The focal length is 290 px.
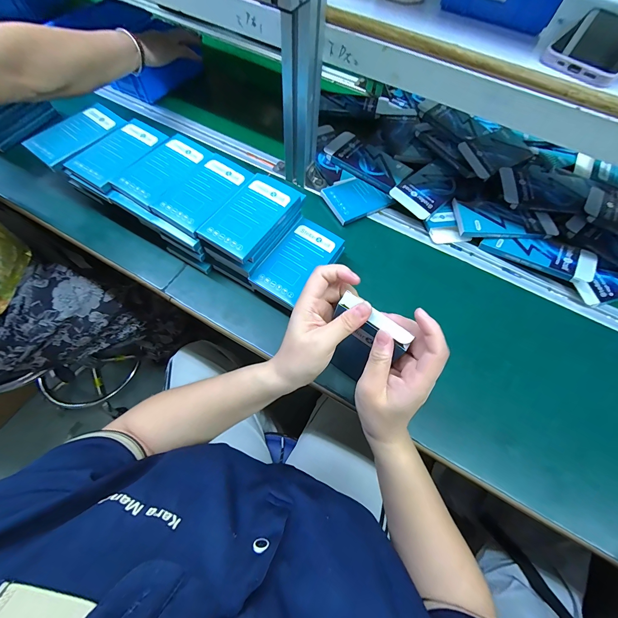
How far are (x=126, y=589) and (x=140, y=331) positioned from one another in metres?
0.622

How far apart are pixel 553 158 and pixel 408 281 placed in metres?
0.403

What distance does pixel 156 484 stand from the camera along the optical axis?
0.247 m

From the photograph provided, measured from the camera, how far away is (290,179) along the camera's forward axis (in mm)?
534

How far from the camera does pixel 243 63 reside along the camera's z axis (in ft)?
2.447

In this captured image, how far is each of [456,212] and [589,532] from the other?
0.458 metres

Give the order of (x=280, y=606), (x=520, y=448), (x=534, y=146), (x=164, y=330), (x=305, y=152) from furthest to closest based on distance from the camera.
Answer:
1. (x=164, y=330)
2. (x=534, y=146)
3. (x=305, y=152)
4. (x=520, y=448)
5. (x=280, y=606)

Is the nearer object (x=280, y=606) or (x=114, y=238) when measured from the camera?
(x=280, y=606)

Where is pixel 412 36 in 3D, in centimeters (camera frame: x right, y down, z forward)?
(11.7, -30.7, 32.8)

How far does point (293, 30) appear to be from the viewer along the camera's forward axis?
1.121 ft

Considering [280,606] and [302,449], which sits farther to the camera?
[302,449]

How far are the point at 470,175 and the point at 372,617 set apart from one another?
0.598 meters

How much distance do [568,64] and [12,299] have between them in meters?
0.877

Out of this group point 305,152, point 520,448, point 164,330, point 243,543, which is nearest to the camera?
point 243,543

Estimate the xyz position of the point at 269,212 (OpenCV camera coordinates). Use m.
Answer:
(-0.054, -0.132, 0.399)

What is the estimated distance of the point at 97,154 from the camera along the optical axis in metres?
0.436

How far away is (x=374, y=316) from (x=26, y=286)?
0.656 m

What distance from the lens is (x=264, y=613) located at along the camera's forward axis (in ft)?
0.567

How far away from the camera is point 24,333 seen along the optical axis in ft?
1.789

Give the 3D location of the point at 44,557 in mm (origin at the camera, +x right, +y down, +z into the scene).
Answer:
(-159, 149, 175)

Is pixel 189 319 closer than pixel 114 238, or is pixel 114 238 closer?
pixel 114 238

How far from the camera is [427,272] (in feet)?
1.589

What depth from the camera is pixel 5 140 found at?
0.530 metres
